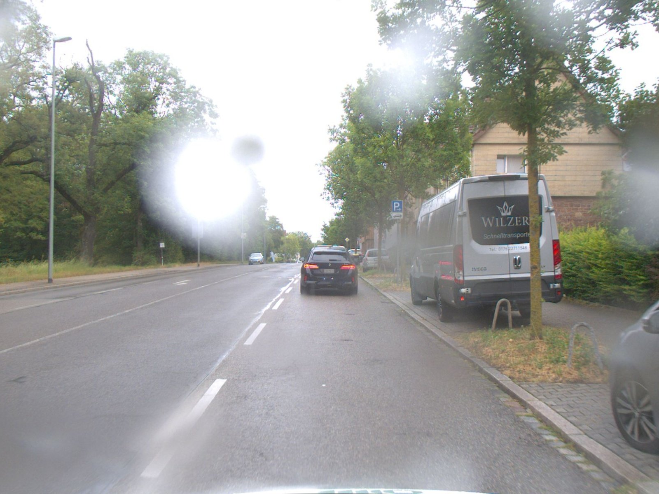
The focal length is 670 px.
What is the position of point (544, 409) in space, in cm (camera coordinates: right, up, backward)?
(206, -149, -636)

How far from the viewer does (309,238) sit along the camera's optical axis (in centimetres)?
2092

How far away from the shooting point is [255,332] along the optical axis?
12.0 meters

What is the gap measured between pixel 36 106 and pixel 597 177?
4863 cm

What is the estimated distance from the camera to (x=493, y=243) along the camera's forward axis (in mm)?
11858

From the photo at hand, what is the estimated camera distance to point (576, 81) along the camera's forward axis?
30.7ft

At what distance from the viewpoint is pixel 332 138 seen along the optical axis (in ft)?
124

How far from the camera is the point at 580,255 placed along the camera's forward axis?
621 inches

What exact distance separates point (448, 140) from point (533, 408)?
20138 millimetres

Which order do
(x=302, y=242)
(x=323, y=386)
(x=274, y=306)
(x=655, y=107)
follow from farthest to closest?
1. (x=302, y=242)
2. (x=274, y=306)
3. (x=655, y=107)
4. (x=323, y=386)

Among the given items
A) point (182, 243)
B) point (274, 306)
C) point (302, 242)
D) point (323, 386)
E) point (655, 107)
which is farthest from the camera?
point (182, 243)

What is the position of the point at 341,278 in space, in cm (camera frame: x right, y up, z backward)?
(38, -96, -2080)

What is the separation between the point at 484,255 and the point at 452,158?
544 inches

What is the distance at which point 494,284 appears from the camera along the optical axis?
465 inches

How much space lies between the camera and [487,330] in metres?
11.4

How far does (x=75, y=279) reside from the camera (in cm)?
3308

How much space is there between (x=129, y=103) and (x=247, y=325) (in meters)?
42.4

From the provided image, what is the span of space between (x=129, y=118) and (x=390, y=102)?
97.7 feet

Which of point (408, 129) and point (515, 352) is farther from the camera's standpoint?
point (408, 129)

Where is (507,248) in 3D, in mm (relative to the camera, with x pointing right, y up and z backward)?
(3183, -23, -11873)

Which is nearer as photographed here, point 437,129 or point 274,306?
point 274,306

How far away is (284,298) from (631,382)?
15.6 metres

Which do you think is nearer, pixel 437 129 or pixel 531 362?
pixel 531 362
